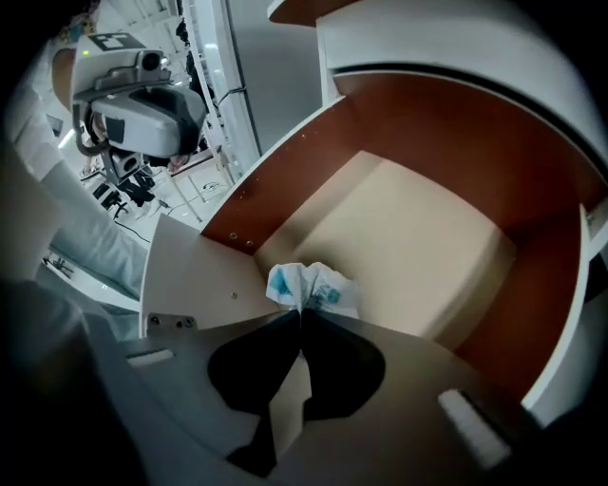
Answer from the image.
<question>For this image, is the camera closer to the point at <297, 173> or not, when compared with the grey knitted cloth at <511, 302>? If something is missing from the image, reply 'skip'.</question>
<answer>skip</answer>
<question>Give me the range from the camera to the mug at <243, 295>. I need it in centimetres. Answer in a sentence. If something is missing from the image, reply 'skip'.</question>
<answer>skip</answer>
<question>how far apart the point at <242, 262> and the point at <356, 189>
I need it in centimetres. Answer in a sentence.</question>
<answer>It's about 21.9cm.</answer>
